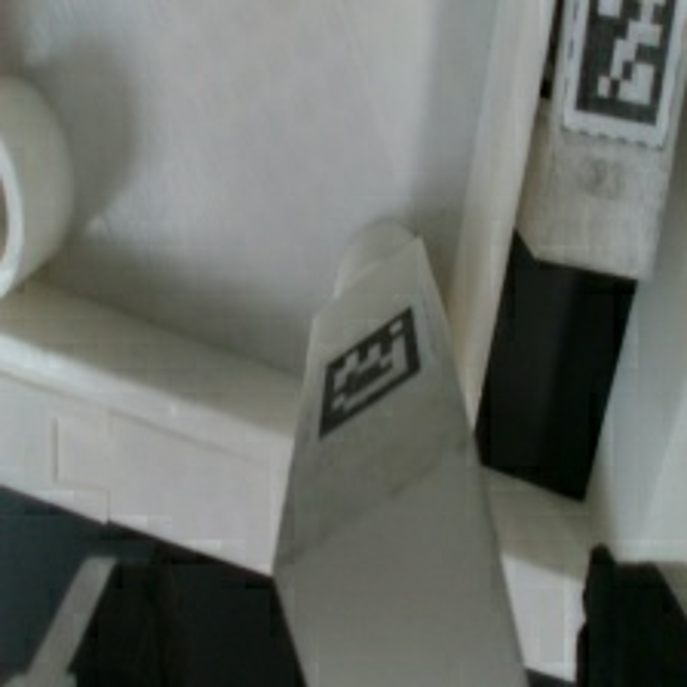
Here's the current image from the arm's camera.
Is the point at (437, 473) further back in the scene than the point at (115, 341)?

No.

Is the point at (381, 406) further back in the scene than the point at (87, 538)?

No.

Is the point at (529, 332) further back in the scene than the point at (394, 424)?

Yes.

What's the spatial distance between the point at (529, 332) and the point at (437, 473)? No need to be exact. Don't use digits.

Four inches.

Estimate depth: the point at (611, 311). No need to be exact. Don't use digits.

Six inches.

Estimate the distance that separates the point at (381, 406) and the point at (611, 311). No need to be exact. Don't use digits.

Four inches.

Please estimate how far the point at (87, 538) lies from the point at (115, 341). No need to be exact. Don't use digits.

Two inches.

